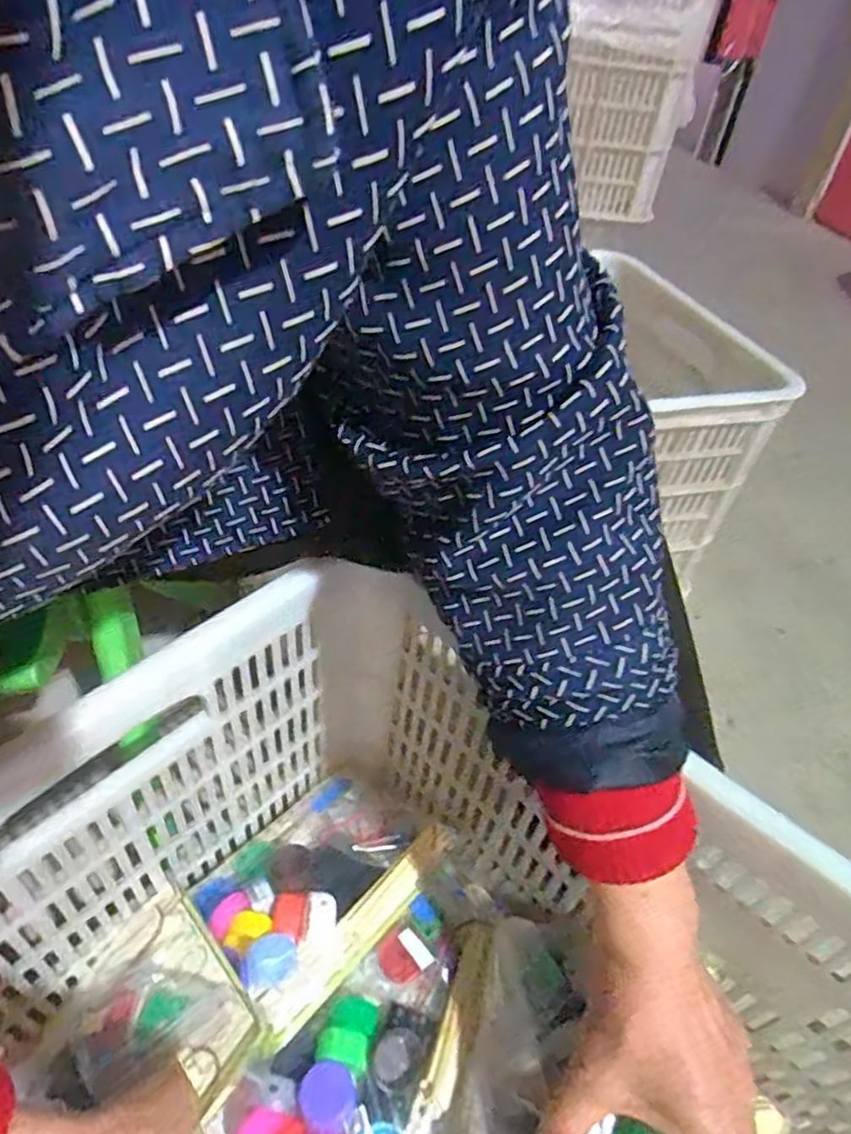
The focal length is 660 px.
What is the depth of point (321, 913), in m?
0.464
